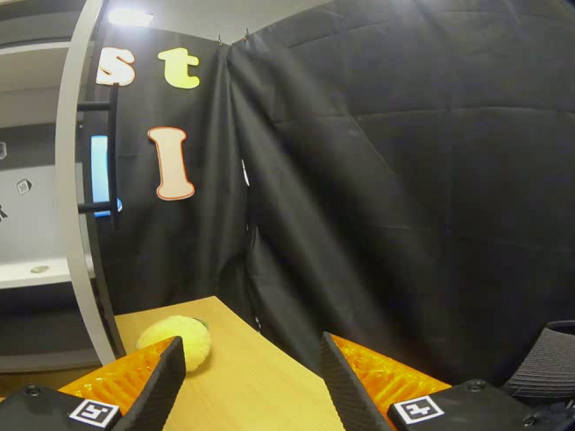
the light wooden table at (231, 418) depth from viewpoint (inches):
18.3
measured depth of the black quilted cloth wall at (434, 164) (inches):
26.9
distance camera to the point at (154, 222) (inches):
36.5
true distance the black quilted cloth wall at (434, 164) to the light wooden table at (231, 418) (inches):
34.7
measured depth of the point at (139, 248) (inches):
34.8
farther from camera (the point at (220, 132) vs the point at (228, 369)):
point at (220, 132)
